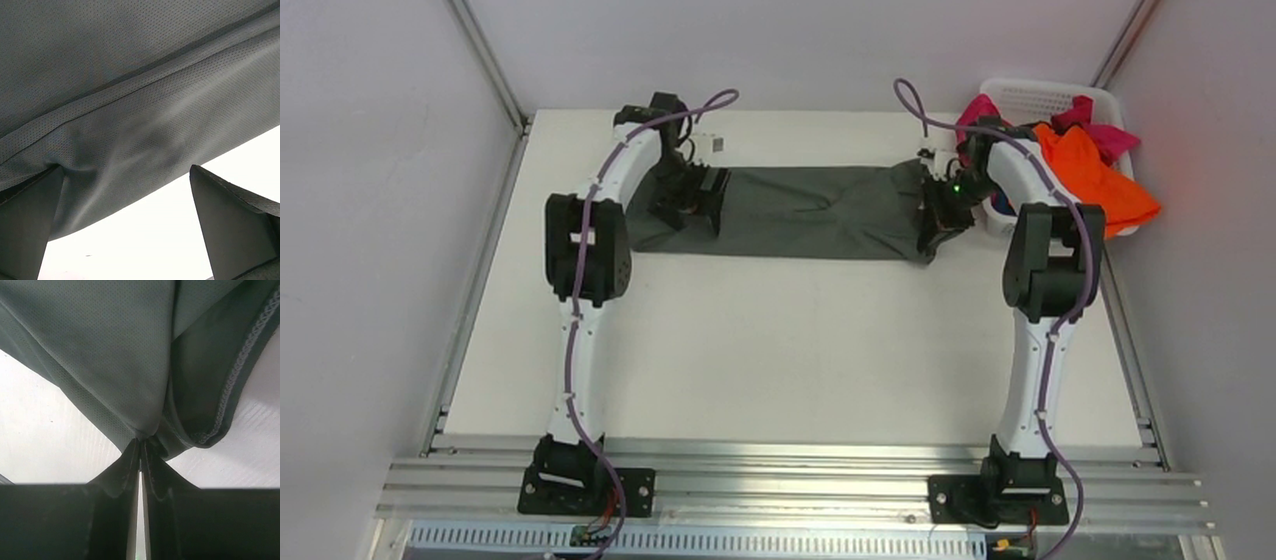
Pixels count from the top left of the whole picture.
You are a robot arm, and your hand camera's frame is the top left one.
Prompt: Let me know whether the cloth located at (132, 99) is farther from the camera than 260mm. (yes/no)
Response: no

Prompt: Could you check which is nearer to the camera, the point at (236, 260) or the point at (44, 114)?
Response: Going with the point at (236, 260).

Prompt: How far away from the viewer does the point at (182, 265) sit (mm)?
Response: It's about 325mm away.

